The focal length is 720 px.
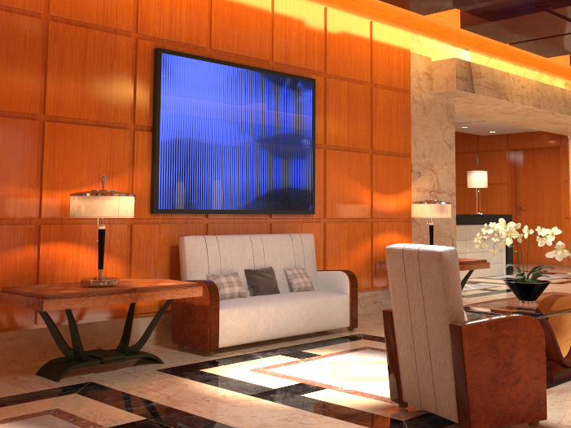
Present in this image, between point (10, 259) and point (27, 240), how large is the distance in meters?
0.18

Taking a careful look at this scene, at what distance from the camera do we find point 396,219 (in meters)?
8.76

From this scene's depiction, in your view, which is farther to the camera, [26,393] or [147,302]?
[147,302]

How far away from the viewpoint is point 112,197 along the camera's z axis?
5157 millimetres

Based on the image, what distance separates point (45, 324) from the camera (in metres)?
5.71

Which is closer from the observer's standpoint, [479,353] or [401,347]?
[479,353]

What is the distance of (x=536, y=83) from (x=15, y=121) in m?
7.86

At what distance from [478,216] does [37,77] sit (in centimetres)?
918

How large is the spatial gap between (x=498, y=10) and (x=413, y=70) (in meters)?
1.61

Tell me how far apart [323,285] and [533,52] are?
4.53 metres

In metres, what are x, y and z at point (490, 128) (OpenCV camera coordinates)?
(4.27, -1.78, 14.74)

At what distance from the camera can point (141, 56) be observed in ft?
20.4

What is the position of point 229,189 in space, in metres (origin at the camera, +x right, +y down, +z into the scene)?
(-0.53, -0.24, 6.85)

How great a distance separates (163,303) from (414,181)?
393 cm

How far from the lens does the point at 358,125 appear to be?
824cm

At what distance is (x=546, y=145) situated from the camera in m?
16.0

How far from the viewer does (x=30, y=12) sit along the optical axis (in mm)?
5566

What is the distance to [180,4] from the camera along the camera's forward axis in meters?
6.50

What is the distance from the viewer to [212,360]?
18.9 ft

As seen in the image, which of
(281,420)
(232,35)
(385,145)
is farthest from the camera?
(385,145)

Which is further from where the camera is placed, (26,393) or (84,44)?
(84,44)

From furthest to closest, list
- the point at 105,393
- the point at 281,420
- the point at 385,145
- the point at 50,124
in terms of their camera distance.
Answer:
the point at 385,145, the point at 50,124, the point at 105,393, the point at 281,420

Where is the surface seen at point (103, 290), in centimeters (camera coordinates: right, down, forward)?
(-125, 52, 507)
